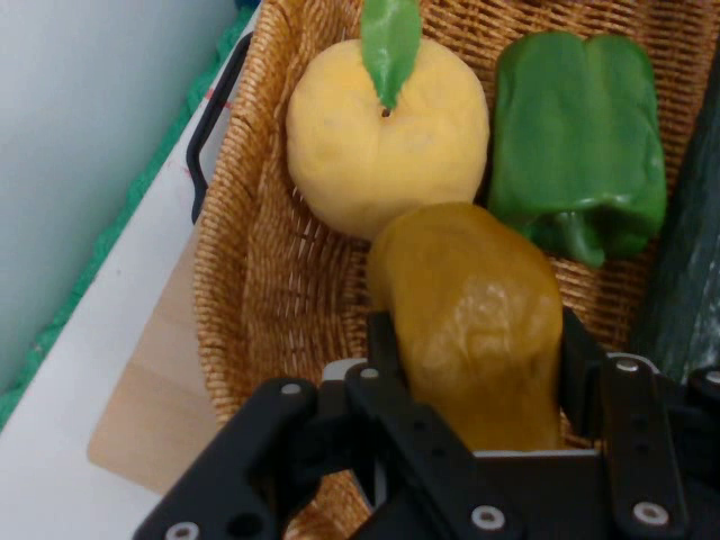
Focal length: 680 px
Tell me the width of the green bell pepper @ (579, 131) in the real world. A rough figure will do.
Around 60 mm.
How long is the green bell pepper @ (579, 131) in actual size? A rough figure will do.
Around 85 mm.
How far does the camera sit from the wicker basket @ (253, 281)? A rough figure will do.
Around 272 mm.
